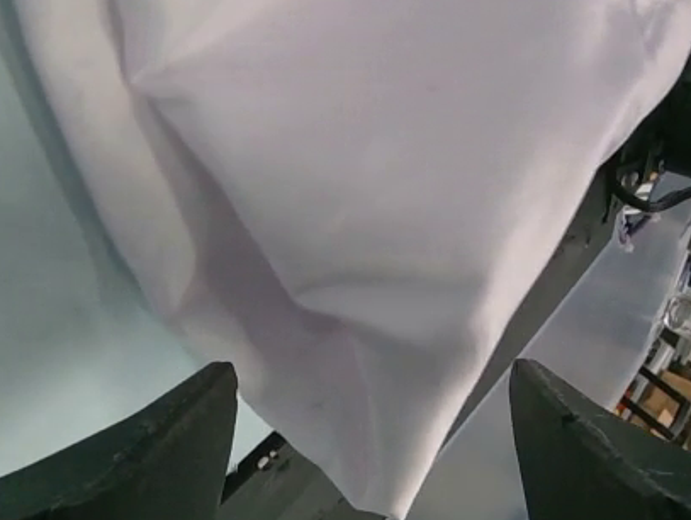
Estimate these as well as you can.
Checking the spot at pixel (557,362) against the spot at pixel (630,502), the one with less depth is the spot at pixel (630,502).
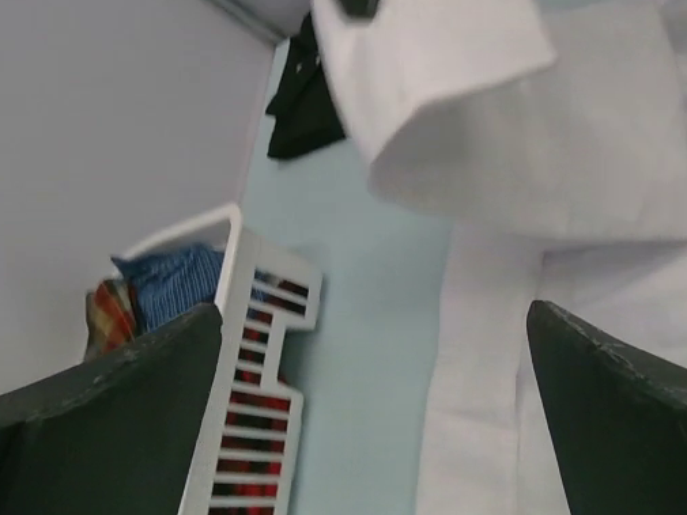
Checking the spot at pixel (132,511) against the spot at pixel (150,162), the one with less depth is the spot at pixel (132,511).
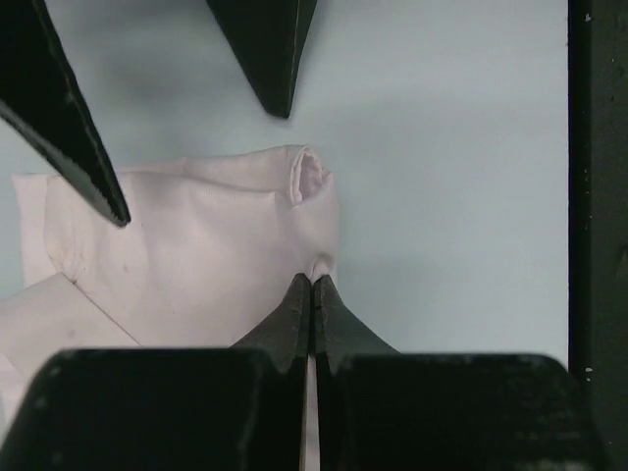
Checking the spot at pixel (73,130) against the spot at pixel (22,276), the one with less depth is the spot at pixel (73,130).
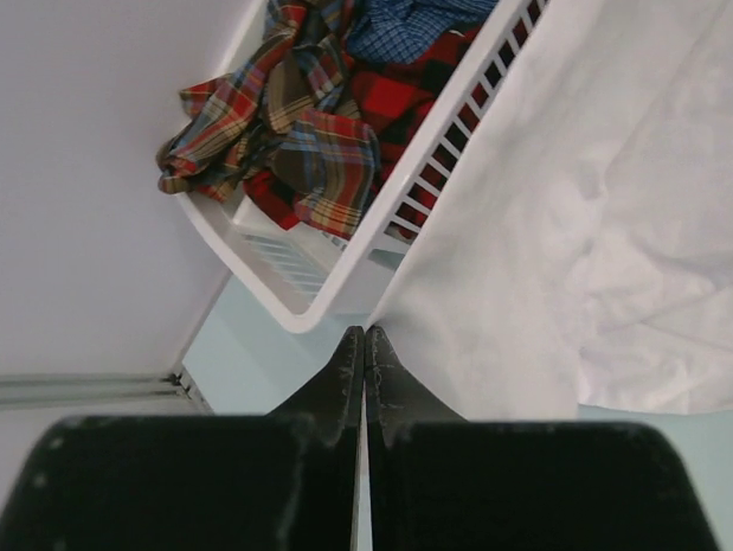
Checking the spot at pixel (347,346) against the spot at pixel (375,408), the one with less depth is the spot at pixel (375,408).
